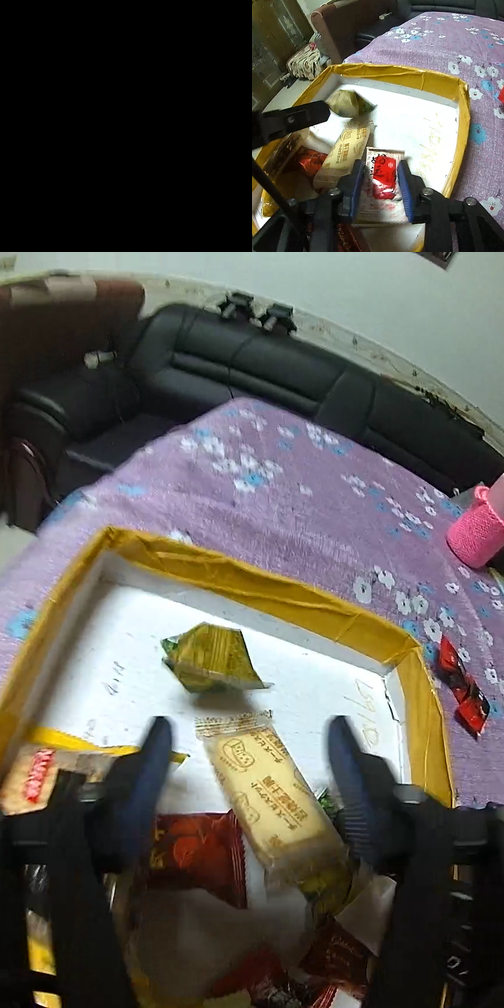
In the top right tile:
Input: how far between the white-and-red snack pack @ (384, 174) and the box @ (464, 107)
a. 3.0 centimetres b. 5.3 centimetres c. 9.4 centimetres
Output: c
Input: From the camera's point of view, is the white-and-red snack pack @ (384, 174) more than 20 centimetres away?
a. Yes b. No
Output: b
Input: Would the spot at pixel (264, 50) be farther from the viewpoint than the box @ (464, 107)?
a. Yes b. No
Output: a
